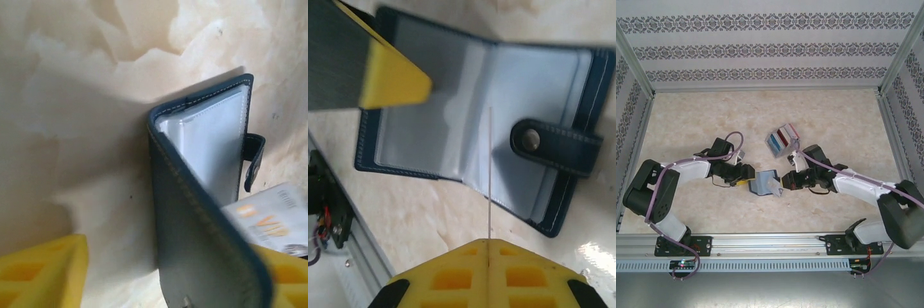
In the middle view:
<question>Am I, at my fingertips, closer than 1.7 inches to the thin white card @ x=489, y=173?</question>
<answer>No</answer>
